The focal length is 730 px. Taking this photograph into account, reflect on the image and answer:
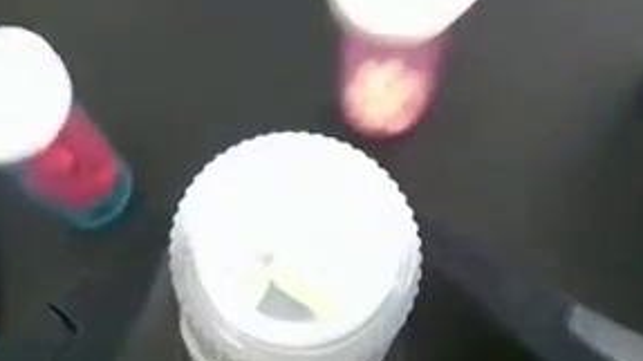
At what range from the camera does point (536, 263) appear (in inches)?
7.13

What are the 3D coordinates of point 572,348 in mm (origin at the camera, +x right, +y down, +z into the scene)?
(22, 15, 70)

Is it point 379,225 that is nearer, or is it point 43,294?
point 379,225

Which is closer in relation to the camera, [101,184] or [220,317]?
[220,317]

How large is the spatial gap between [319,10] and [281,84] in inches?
1.00

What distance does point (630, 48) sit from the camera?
0.199 metres

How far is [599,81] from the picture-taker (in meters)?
0.196

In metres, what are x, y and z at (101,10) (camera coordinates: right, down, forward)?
(-0.065, -0.050, 0.208)

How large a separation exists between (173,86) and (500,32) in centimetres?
9.0

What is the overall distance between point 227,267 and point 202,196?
0.39 inches

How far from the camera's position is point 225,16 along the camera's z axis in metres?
0.206

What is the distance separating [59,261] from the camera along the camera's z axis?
183 millimetres

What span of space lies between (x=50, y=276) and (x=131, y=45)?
0.069m

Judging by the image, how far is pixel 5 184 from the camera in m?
0.190

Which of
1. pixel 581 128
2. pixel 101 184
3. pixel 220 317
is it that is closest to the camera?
pixel 220 317

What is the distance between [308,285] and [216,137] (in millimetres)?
107

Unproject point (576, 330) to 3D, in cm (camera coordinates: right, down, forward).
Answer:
(2.4, 1.4, 7.4)

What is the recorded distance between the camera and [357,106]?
0.607ft

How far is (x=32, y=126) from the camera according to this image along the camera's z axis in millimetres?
130

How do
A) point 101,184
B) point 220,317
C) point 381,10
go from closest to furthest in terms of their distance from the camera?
point 220,317, point 381,10, point 101,184

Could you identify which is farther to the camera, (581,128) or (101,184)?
(581,128)

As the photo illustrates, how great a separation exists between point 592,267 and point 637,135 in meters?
0.037

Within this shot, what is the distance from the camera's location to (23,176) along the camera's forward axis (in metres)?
0.142
